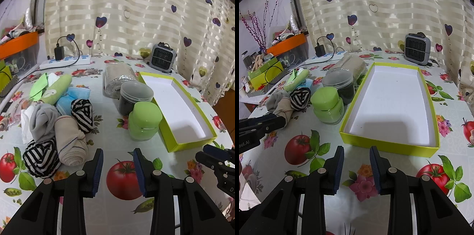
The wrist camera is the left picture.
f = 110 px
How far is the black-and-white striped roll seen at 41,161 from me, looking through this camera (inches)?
5.1
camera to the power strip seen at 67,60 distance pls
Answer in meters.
0.424
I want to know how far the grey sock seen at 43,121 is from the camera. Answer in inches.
5.7
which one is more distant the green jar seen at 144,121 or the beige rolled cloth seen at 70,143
green jar
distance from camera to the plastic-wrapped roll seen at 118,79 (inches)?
9.8
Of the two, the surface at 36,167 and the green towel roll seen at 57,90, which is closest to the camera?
surface at 36,167
